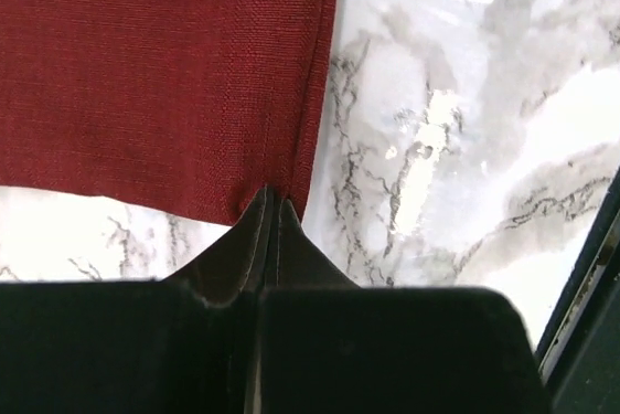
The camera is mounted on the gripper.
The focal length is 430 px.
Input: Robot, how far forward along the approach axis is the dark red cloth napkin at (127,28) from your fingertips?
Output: 6.4 cm.
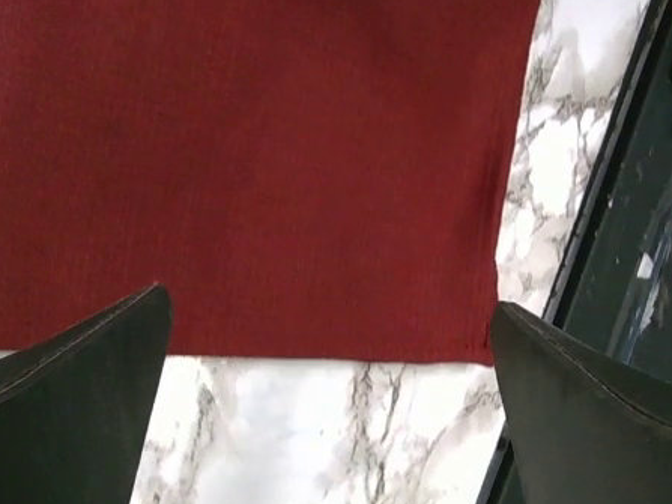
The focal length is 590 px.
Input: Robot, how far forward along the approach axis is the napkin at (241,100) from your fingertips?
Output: 12.2 cm.
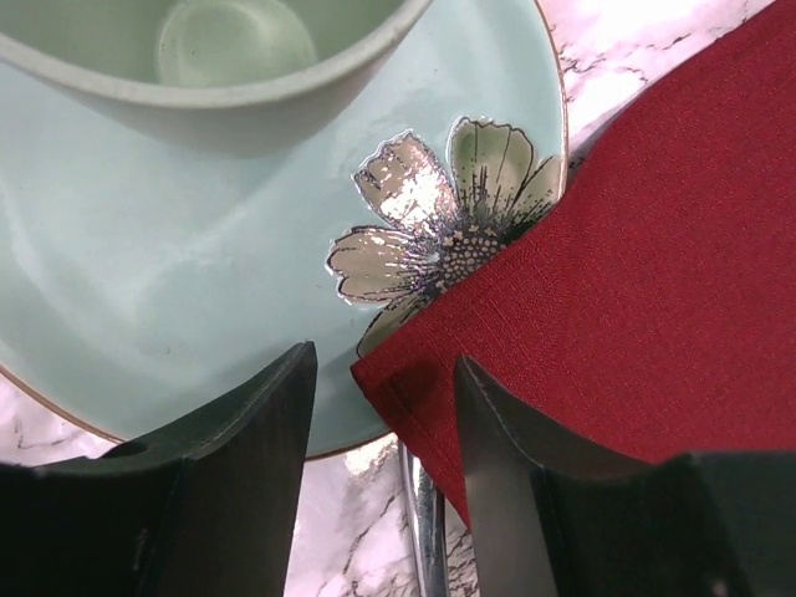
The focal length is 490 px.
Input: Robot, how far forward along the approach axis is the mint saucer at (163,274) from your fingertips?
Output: 2.4 cm.
